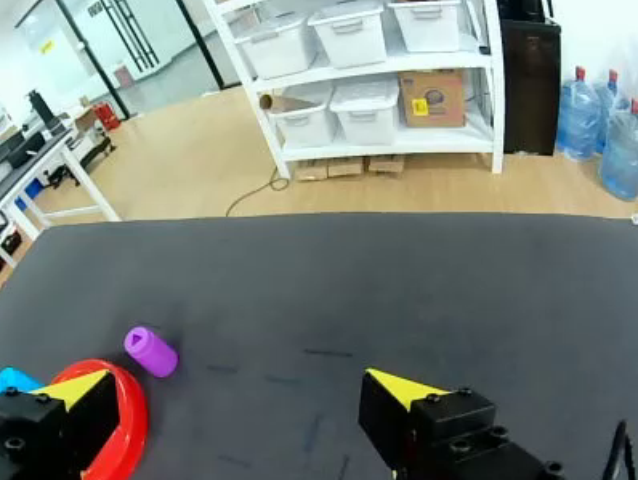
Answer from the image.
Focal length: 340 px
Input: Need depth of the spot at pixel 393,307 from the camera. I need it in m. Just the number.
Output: 0.316
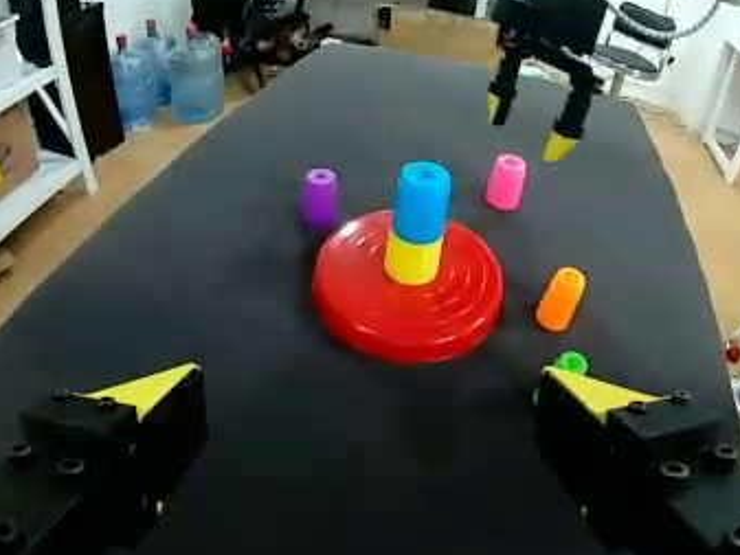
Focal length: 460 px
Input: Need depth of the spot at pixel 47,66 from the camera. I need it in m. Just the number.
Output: 1.186
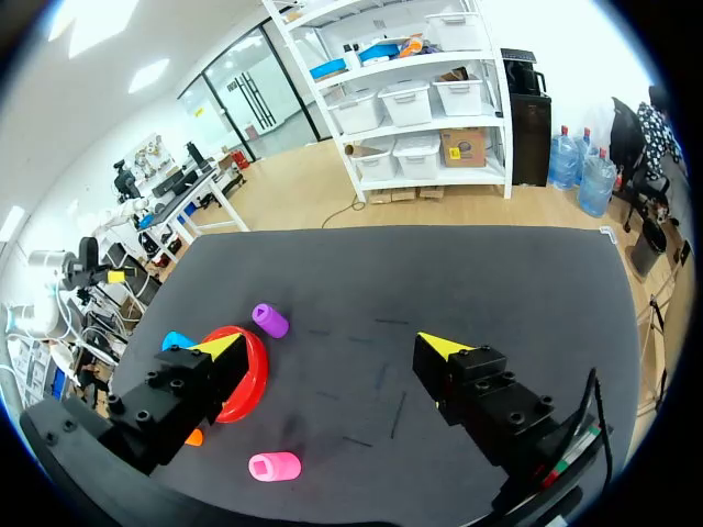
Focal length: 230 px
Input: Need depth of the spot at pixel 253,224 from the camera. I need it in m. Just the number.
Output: 2.268
